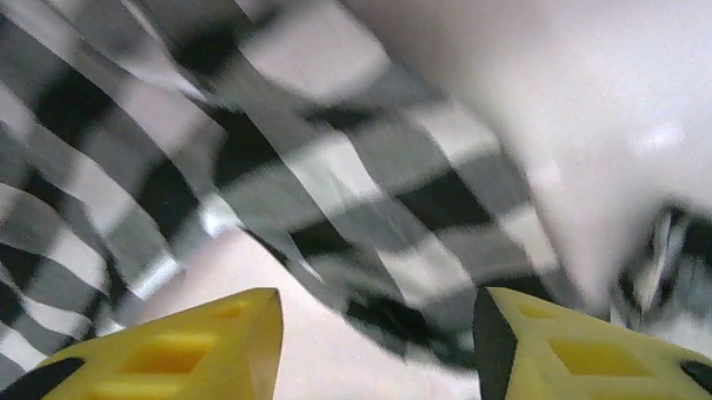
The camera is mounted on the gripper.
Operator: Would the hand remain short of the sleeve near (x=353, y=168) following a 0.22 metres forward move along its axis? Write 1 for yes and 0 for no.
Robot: 0
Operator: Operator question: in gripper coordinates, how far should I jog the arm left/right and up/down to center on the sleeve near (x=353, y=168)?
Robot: Aligning the claw with the sleeve near (x=353, y=168) in the gripper frame takes 1.4 centimetres to the left and 4.9 centimetres down.
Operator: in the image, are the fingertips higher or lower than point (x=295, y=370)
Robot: The fingertips are higher in the image.
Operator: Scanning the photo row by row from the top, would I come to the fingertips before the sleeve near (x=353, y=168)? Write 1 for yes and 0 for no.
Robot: 0.
